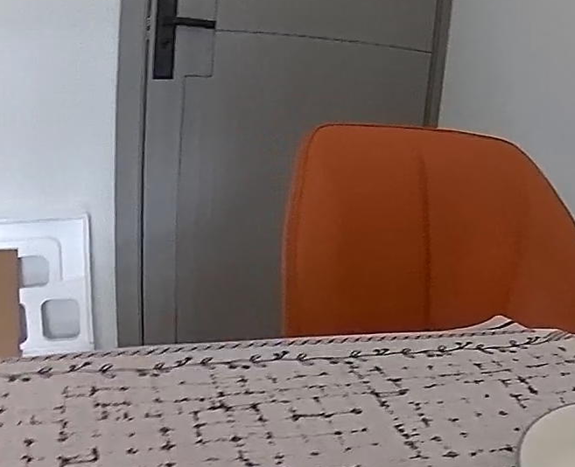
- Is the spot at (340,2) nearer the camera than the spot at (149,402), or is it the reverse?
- The spot at (149,402).
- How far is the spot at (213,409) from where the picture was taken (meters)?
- 0.43 meters.
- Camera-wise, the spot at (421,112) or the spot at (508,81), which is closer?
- The spot at (508,81).
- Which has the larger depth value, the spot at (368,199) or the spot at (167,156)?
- The spot at (167,156).
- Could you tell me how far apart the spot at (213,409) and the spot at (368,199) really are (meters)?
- 0.45 meters.
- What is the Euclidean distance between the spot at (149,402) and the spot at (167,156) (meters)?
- 1.30 meters.
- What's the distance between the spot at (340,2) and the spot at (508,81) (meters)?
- 0.50 meters.
